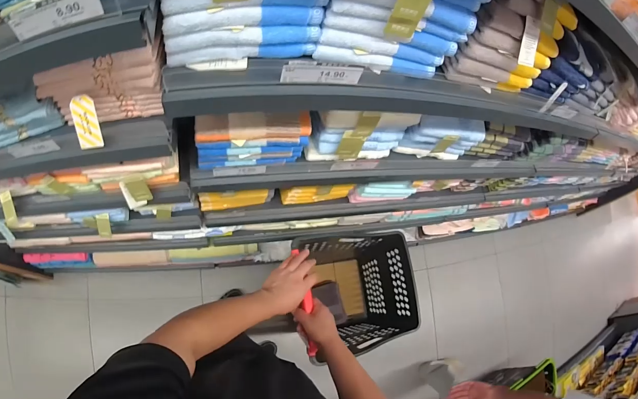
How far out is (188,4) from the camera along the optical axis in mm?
264

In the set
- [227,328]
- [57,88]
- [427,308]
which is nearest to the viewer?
[57,88]

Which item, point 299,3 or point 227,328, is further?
point 227,328

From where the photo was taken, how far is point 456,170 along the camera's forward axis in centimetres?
77.9

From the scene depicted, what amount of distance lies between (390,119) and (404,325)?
0.886 metres

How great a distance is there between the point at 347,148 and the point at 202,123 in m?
0.280

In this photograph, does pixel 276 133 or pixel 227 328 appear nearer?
pixel 227 328

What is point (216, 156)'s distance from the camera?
54.5 cm

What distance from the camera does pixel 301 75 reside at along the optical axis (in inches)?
14.11

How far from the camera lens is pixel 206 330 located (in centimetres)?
40.7

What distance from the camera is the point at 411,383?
5.280 ft

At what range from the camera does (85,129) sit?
1.137 feet

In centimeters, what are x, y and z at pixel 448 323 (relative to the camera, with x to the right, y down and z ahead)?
(86.0, 78.4, 182.5)

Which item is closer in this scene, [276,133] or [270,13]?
[270,13]

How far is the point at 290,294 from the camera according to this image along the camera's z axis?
1.974ft

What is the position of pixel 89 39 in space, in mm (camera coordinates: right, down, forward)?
(-255, -192, 260)

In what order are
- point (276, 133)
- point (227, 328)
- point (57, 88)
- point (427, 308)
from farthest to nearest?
point (427, 308) → point (276, 133) → point (227, 328) → point (57, 88)

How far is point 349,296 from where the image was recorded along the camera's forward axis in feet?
5.193

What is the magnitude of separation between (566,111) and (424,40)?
0.445 metres

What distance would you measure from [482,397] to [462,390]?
88 millimetres

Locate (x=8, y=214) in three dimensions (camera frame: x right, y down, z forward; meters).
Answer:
(-0.728, 0.028, 0.479)

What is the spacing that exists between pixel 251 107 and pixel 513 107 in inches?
19.30

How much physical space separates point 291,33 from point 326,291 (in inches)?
49.04
